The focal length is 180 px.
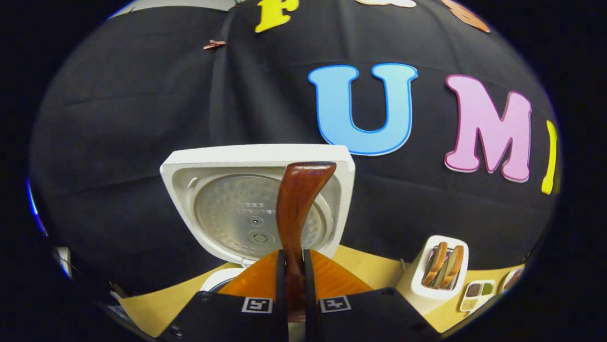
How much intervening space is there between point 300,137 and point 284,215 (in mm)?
533

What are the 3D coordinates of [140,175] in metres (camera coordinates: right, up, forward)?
(-0.803, -0.028, 0.618)

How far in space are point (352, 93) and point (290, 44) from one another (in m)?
0.320

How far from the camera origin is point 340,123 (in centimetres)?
52.4

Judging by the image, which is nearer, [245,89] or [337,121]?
[337,121]

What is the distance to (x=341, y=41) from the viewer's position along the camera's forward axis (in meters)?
0.428

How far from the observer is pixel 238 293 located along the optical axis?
6.8 centimetres

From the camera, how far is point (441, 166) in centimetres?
40.1

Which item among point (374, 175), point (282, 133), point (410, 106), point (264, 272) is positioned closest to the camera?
point (264, 272)

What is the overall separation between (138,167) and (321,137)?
34.52 inches

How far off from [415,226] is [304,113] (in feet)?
1.859

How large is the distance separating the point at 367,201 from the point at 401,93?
1.273 ft

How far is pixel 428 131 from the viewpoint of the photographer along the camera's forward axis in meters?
0.400

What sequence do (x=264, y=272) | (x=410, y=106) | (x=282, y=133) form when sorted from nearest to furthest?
(x=264, y=272), (x=410, y=106), (x=282, y=133)

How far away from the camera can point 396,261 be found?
1.505ft

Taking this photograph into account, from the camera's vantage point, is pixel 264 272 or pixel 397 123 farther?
pixel 397 123

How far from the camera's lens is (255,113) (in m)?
0.656

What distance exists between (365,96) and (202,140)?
741mm

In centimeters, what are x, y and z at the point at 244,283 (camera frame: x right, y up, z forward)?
(-3.2, -7.1, 7.8)

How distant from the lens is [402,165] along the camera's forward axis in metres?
0.467

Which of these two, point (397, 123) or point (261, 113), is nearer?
point (397, 123)

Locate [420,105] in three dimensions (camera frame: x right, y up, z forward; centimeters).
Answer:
(32.8, 20.3, 39.1)

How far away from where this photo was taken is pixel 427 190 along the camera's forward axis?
17.33 inches
